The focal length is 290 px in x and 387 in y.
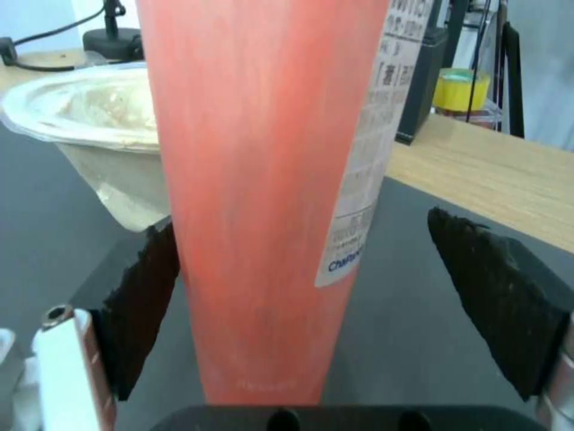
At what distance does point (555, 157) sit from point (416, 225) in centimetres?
28.6

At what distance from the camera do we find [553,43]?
197.1 cm

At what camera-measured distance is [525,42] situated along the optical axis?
6.707ft

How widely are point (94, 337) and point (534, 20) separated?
277.3cm

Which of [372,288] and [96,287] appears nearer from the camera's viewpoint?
[96,287]

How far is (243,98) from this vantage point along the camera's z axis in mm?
66

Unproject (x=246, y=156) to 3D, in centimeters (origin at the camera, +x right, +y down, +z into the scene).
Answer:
(-1.0, -1.1, 7.1)

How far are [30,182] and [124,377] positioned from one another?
0.267 meters

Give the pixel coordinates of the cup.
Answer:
(258,180)

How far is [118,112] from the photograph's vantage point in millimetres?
234

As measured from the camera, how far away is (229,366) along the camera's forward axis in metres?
0.107

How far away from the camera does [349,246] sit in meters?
0.093

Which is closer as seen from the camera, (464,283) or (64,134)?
(464,283)

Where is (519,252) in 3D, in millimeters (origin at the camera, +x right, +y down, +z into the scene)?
(72, 9, 89)

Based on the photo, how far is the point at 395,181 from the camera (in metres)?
0.307

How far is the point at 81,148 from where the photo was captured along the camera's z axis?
15.8 cm

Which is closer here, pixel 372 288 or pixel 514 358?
pixel 514 358

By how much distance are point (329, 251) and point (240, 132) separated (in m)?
0.039
